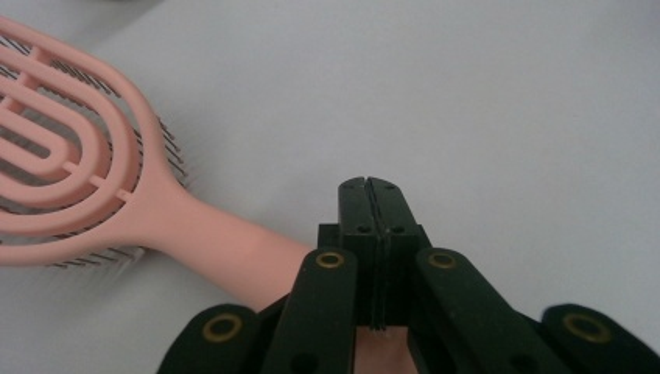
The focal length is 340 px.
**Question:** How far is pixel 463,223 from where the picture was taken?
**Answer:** about 133 mm

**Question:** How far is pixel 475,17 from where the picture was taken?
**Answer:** about 183 mm

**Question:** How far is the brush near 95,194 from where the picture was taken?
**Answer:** about 107 mm

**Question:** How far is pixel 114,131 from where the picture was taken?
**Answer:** about 113 mm

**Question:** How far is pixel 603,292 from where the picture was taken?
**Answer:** about 122 mm

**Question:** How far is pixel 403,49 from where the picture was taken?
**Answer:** about 172 mm

